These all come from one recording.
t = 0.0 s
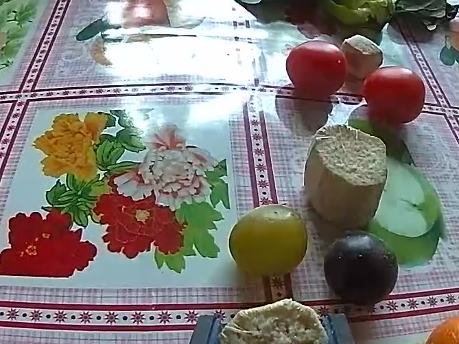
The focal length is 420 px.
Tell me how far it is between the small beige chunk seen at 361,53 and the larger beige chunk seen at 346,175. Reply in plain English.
Around 105 mm, point to point.
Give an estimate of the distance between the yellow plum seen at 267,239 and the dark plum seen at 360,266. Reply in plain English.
My estimate is 34 mm.
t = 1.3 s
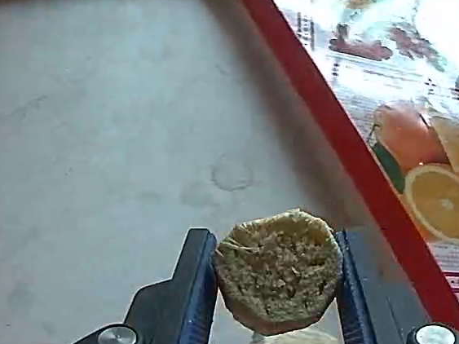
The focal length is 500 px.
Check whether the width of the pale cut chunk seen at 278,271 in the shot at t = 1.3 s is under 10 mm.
No
